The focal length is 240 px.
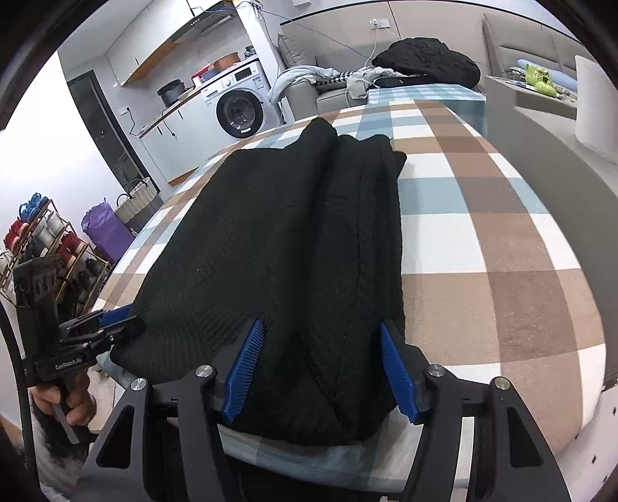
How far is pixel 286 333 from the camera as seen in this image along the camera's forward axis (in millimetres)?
118

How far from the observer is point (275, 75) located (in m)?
1.739

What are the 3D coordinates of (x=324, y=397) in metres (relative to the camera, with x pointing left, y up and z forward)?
(-0.003, -0.058, 0.094)

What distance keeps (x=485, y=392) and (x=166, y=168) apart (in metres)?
3.965

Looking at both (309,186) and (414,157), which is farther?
(414,157)

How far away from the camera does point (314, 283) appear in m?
0.145

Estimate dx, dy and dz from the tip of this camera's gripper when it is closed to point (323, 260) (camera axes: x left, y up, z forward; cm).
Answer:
(-0.3, 4.1, 2.6)

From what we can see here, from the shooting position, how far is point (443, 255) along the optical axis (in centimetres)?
16.8

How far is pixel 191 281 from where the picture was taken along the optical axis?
181 millimetres

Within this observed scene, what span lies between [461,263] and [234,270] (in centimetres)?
17.5

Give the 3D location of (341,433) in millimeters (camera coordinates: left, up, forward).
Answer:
(-11, -74, 85)

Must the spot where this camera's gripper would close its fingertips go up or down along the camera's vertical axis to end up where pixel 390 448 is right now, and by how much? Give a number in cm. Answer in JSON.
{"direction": "down", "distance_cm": 5.9}

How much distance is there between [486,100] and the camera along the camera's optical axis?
64.7 centimetres

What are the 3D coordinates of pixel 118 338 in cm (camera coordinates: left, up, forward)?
(16.2, -5.9, 13.7)

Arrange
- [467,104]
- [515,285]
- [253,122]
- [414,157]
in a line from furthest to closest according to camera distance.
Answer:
[253,122], [467,104], [414,157], [515,285]

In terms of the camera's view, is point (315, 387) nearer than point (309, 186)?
Yes

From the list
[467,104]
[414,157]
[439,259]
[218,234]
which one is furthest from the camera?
[467,104]

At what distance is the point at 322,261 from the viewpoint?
155mm

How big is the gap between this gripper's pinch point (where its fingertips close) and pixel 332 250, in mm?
56

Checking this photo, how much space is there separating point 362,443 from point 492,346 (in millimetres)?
95

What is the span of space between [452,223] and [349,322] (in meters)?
0.143

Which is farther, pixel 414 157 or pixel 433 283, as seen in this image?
pixel 414 157

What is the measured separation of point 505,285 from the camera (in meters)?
0.129

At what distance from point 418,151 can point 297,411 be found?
1.120ft

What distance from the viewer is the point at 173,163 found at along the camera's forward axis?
2.787 m

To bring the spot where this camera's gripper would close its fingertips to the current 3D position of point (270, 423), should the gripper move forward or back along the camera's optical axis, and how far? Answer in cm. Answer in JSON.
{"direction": "back", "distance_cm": 3.6}

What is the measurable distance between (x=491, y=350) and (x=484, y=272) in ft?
0.199
